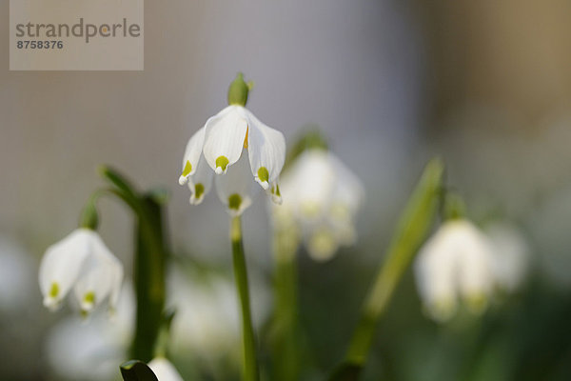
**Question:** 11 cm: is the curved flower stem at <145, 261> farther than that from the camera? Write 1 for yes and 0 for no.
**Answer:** 1

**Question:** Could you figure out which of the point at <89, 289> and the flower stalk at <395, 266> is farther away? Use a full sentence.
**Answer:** Comparing the point at <89, 289> with the flower stalk at <395, 266>, the object at greater depth is the flower stalk at <395, 266>.

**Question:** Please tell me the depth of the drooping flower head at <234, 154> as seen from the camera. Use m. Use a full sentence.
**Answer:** From where the picture was taken, the drooping flower head at <234, 154> is about 0.218 m away.

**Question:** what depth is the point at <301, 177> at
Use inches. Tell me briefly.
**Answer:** The point at <301, 177> sits 12.7 in from the camera.

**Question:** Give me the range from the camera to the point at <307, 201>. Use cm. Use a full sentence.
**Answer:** From the viewpoint of this photo, the point at <307, 201> is 31.9 cm away.

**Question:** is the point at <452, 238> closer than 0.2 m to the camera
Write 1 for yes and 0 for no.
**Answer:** 0

